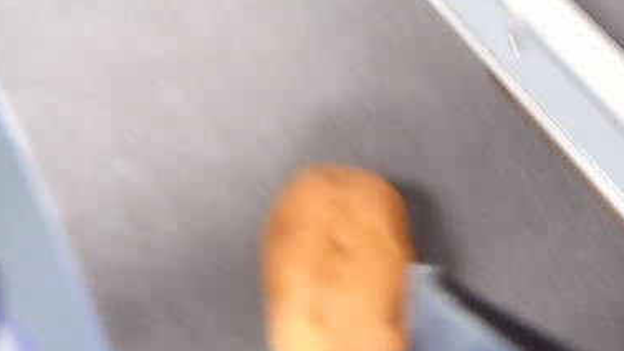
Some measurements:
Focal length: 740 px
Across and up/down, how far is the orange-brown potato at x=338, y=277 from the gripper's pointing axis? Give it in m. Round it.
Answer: 0.05 metres to the right; 0.08 metres down
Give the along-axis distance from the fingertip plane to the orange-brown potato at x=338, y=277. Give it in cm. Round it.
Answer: Approximately 13 centimetres
